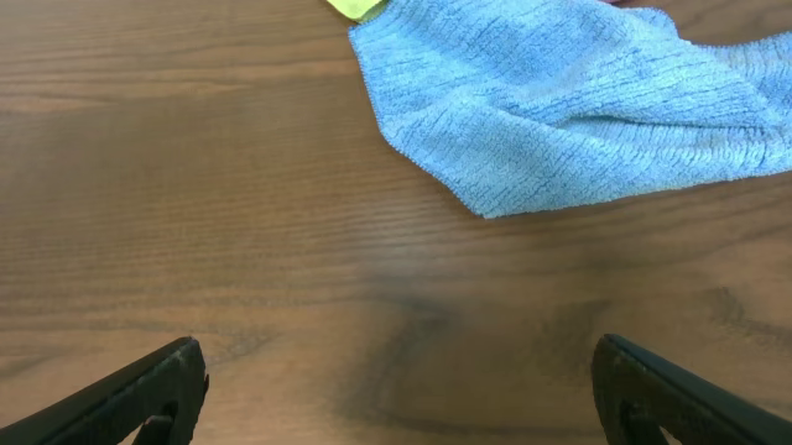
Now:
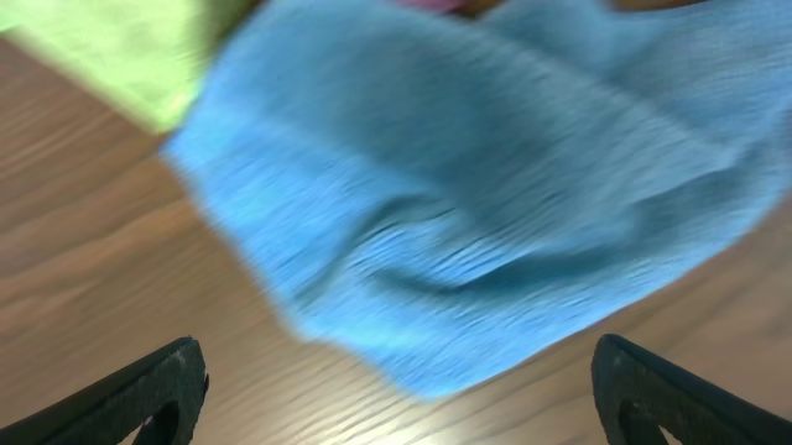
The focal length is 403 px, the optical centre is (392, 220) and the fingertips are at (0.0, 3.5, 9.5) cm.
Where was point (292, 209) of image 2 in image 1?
[416, 74]
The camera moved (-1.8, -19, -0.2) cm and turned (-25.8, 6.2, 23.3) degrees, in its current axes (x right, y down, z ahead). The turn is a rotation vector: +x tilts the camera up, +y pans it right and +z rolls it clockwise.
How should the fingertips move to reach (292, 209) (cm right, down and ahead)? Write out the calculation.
Match in image 1: (416, 74)
Lens distortion: small
With the camera's turn undone = (416, 74) rotated by (25.8, -6.2, -23.3) degrees = (247, -176)
Disparity in y = -176 - 209 = -385 px
Pixels from centre = -176 - 220 = -396 px
Depth = (focal length * move down - pixels from centre * move ahead) / disparity = (403 * (-19) - (-396) * (-0.2)) / (-385) = (-7657 - 79.2) / (-385) = -7736.2 / (-385) = 20.1 cm
Right of the camera = (x - centre x) * depth / focal length = (292 - 392) * 20.1 / 403 = -5.0 cm
Down from the camera = (y - centre y) * depth / focal length = (209 - 220) * 20.1 / 403 = -0.5 cm
Offset = (right, down, depth) - fingertips = (-5.0, -0.5, 20.1) - (0.0, 3.5, 9.5) = (-5.0, -4.0, 10.6) cm
Between the fingers? no
